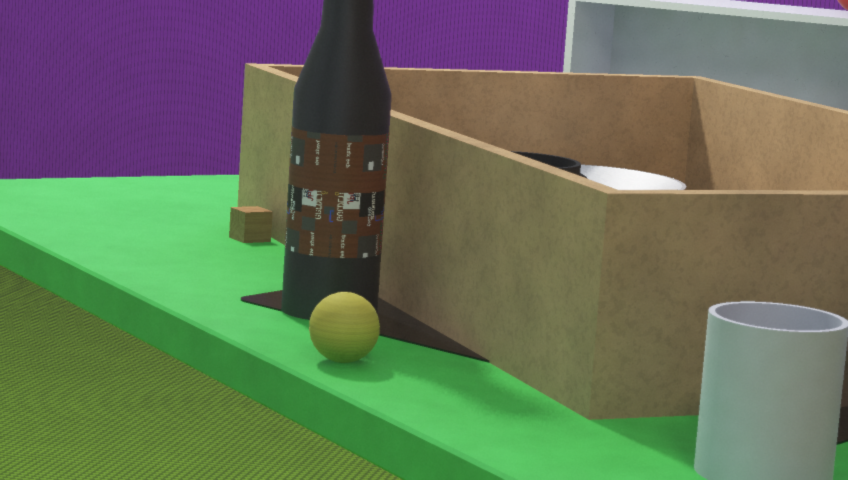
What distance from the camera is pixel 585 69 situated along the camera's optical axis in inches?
102.85

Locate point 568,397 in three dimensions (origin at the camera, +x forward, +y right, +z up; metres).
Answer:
(1.146, 0.077, -0.084)

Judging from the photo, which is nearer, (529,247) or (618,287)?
(618,287)

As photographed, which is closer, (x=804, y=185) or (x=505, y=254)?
(x=505, y=254)

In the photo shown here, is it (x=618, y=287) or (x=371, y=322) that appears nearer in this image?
(x=618, y=287)

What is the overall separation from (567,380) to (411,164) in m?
0.246

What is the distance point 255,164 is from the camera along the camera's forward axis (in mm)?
1625

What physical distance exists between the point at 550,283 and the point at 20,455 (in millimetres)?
2182

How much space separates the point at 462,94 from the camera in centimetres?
170.8

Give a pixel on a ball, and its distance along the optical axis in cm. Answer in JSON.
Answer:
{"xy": [344, 327], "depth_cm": 119.3}

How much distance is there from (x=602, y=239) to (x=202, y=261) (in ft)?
1.463

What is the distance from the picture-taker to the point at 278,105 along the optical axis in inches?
62.04

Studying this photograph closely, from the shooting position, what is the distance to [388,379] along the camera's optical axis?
3.880 ft

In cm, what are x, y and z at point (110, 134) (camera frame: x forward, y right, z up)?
(447.8, -65.2, 22.0)

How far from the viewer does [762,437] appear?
1.008 meters

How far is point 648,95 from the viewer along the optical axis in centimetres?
177.3

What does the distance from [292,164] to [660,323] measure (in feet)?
0.945

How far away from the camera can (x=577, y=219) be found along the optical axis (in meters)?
1.136
